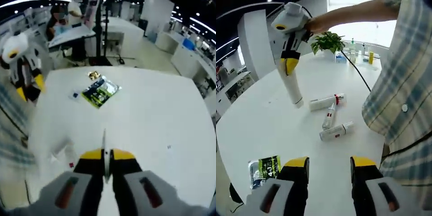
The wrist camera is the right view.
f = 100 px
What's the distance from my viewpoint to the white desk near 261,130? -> 34.9 centimetres.
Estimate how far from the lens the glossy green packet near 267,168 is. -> 22.7 centimetres.
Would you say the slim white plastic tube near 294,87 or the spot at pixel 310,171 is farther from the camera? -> The slim white plastic tube near 294,87.
